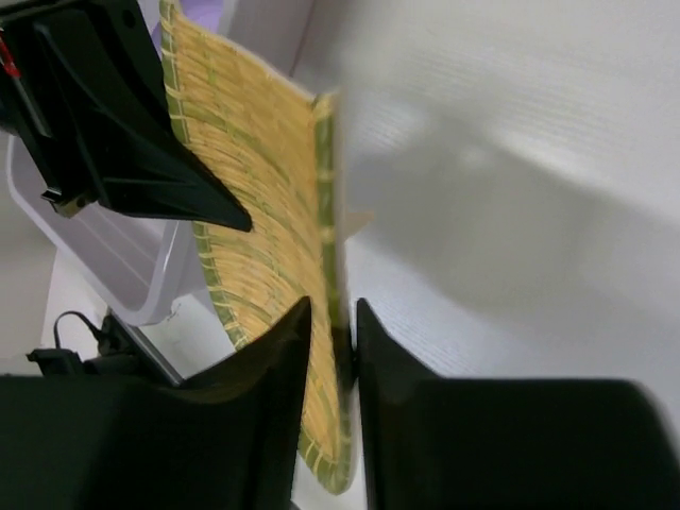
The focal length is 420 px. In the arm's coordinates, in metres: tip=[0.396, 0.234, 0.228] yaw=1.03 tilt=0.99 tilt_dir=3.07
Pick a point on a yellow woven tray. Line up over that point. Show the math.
Yellow woven tray: at (262, 135)
Going straight down, the gripper lands at: (496, 270)
Gap right in the image ~ -0.036 m
Gap up in the image ~ 0.065 m
Image right, in the arm's axes = (cos(yaw), sin(yaw)) = (cos(1.03), sin(1.03)) = (0.515, 0.857)
Image up, in the arm's axes = (-sin(yaw), cos(yaw)) = (-0.857, 0.515)
Move = gap right * image right + gap up * image up = -0.036 * (0.515, 0.857) + 0.065 * (-0.857, 0.515) = (-0.074, 0.003) m
Target = tip + move = (0.396, 0.234) + (-0.074, 0.003) = (0.322, 0.237) m
Length of the move = sqrt((-0.074)**2 + 0.003**2) = 0.074 m
Already lined up (within 0.02 m)? 0.074 >= 0.02, so no
